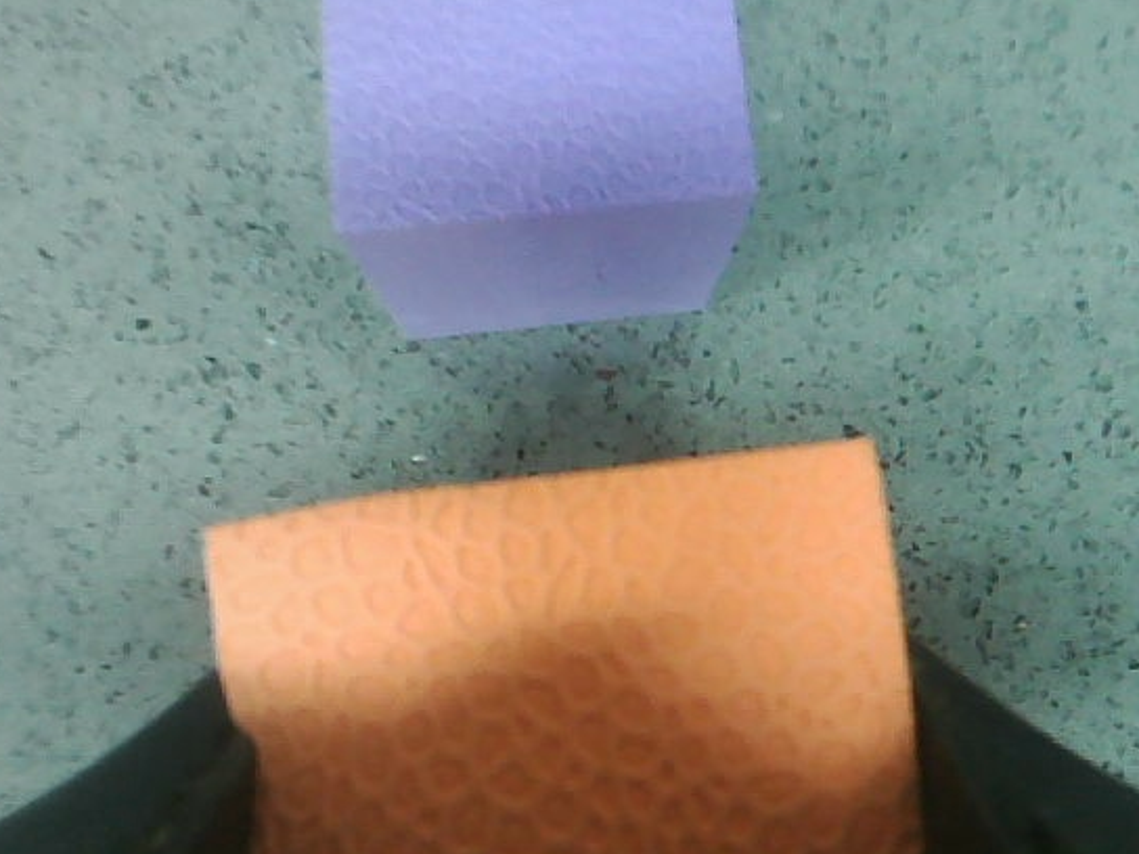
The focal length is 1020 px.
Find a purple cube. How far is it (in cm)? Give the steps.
Pixel: (543, 155)
Edge pixels: (334, 164), (752, 152)
Span in pixels = sqrt((752 - 334)^2 + (164 - 152)^2) = 418 px
Physical span ≈ 5.9 cm
Depth = focal length * physical span / span in pixels = 1020 * 5.9 / 418 = 14.4 cm
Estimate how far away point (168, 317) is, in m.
0.205
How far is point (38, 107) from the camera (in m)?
0.212
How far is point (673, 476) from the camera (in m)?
0.094
